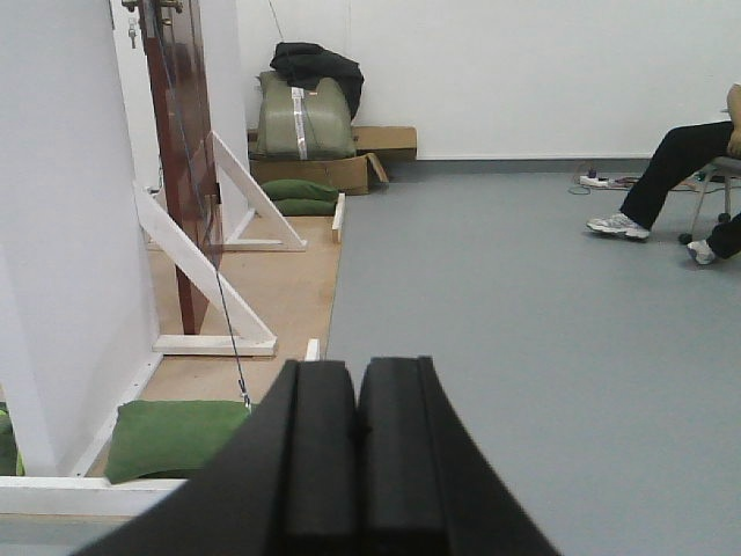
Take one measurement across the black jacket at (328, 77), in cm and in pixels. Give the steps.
Actual size ≈ 61.5 cm
Endpoints: (275, 49), (360, 94)
Size in pixels = √((360 − 275)² + (94 − 49)²) = 96 px
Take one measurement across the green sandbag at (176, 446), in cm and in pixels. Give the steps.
Actual size ≈ 16.4 cm
Endpoints: (176, 401), (176, 476)
Size in pixels = 476 − 401 = 75 px
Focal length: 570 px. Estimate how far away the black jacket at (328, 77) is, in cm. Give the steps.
Distance = focal length × actual size / size in pixels = 570 × 61.5 / 96 = 365.2 cm
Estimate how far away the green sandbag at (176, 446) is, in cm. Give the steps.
Distance = focal length × actual size / size in pixels = 570 × 16.4 / 75 = 124.6 cm
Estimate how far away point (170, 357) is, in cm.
184.7
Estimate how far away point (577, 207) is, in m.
3.37
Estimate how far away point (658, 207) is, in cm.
280.5
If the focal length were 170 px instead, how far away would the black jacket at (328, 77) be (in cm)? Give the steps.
Distance = focal length × actual size / size in pixels = 170 × 61.5 / 96 = 108.9 cm
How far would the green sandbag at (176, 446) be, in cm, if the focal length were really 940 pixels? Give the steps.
Distance = focal length × actual size / size in pixels = 940 × 16.4 / 75 = 205.5 cm
